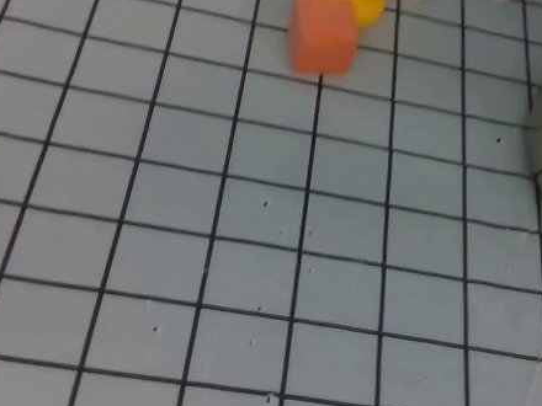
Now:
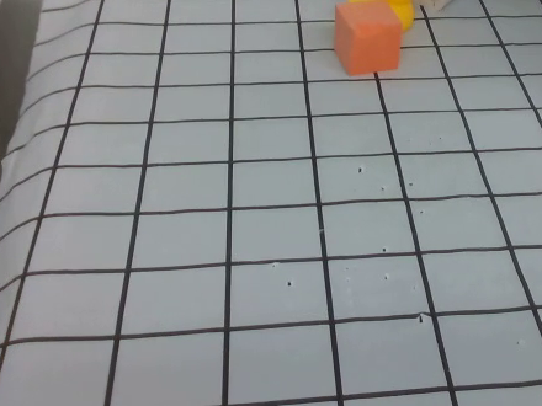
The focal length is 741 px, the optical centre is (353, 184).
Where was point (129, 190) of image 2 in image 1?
[23, 172]
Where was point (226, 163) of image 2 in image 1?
[132, 160]
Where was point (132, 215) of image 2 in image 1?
[19, 207]
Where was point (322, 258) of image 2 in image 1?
[196, 305]
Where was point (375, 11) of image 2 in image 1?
[335, 16]
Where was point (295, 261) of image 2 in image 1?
[168, 302]
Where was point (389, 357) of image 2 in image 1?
out of view
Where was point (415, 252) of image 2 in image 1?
[288, 318]
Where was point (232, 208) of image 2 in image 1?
[123, 221]
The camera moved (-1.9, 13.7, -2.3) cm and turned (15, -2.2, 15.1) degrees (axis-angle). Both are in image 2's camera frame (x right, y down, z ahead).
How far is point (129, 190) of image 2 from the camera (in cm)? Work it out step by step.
Same point in image 1: (23, 172)
Lens distortion: small
Without the rotation = (23, 172) rotated by (-15, 2.2, -15.1) degrees = (77, 453)
Parallax in y = 453 - 190 = 263 px
Pixels from centre = 453 - 184 = 269 px
Depth = (focal length * move down - pixels from centre * move ahead) / parallax = (741 * 13.7 - 269 * (-2.3)) / 263 = (10151.7 - (-618.7)) / 263 = 10770.4 / 263 = 41.0 cm
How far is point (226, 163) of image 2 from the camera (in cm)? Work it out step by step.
Same point in image 1: (132, 160)
Lens distortion: small
Without the rotation = (132, 160) rotated by (-15, 2.2, -15.1) degrees = (182, 411)
Parallax in y = 411 - 163 = 248 px
Pixels from centre = 411 - 184 = 227 px
Depth = (focal length * move down - pixels from centre * move ahead) / parallax = (741 * 13.7 - 227 * (-2.3)) / 248 = (10151.7 - (-522.1)) / 248 = 10673.8 / 248 = 43.0 cm
